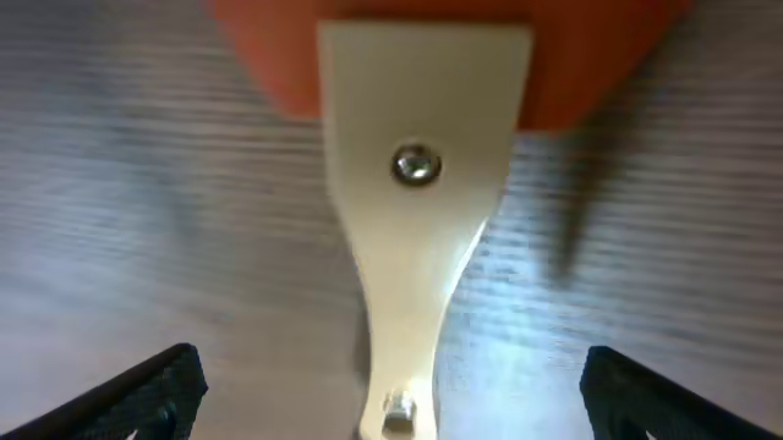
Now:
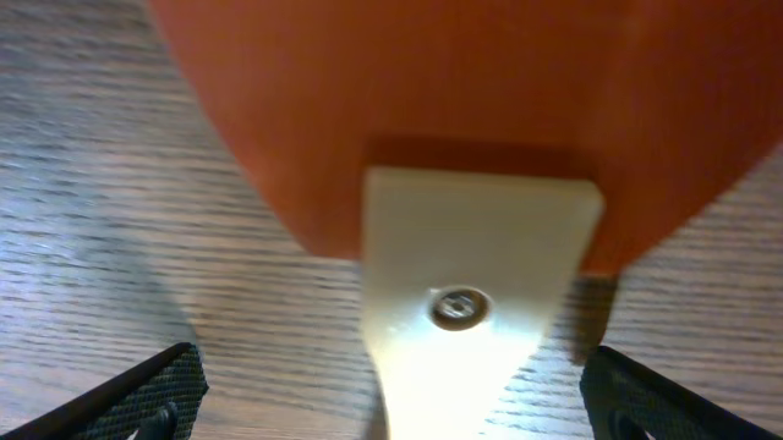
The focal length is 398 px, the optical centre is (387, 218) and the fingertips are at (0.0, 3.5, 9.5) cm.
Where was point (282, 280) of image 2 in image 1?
[273, 168]
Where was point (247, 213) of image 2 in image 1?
[240, 98]
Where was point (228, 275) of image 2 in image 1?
[225, 163]
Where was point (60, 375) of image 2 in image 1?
[92, 270]
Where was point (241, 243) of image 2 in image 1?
[236, 130]
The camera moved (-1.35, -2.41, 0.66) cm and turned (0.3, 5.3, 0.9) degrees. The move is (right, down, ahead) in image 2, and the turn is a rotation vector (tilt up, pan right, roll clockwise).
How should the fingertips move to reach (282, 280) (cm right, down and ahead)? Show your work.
In image 1: (273, 168)
Lens distortion: small
With the camera's turn undone = (273, 168) rotated by (-0.3, -5.3, -0.9) degrees = (231, 171)
Disparity in y = 171 - 280 = -109 px
Pixels from centre = 171 - 218 = -47 px
Depth = (focal length * move down - pixels from centre * move ahead) / disparity = (398 * (-2.41) - (-47) * 0.66) / (-109) = (-959.18 - (-31.02)) / (-109) = -928.16 / (-109) = 8.5 cm
Right of the camera = (x - centre x) * depth / focal length = (282 - 387) * 8.5 / 398 = -2.2 cm
Down from the camera = (y - centre y) * depth / focal length = (280 - 218) * 8.5 / 398 = 1.3 cm
From the fingertips = (right, down, depth) - fingertips = (-2.2, 1.3, 8.5) - (0.0, 3.5, 9.5) = (-2.2, -2.2, -1.0) cm
Between the fingers? no
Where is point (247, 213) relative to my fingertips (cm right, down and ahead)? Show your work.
In image 1: (240, 98)
Lens distortion: small
With the camera's turn undone = (240, 98) rotated by (-0.3, -5.3, -0.9) degrees = (195, 98)
Disparity in y = 98 - 213 = -115 px
Pixels from centre = 98 - 218 = -120 px
Depth = (focal length * move down - pixels from centre * move ahead) / disparity = (398 * (-2.41) - (-120) * 0.66) / (-115) = (-959.18 - (-79.2)) / (-115) = -879.98 / (-115) = 7.7 cm
Right of the camera = (x - centre x) * depth / focal length = (247 - 387) * 7.7 / 398 = -2.7 cm
Down from the camera = (y - centre y) * depth / focal length = (213 - 218) * 7.7 / 398 = -0.1 cm
From the fingertips = (right, down, depth) - fingertips = (-2.7, -0.1, 7.7) - (0.0, 3.5, 9.5) = (-2.7, -3.6, -1.8) cm
Between the fingers? no
